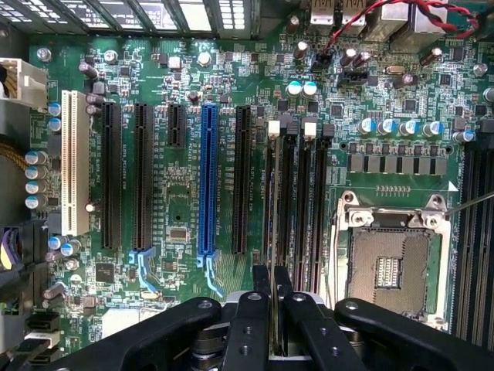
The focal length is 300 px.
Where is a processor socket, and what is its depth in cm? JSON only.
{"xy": [390, 266], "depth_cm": 19.3}
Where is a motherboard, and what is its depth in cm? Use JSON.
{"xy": [186, 193], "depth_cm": 19.4}
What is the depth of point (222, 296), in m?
0.179
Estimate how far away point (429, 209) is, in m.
0.192
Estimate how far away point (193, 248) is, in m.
0.196
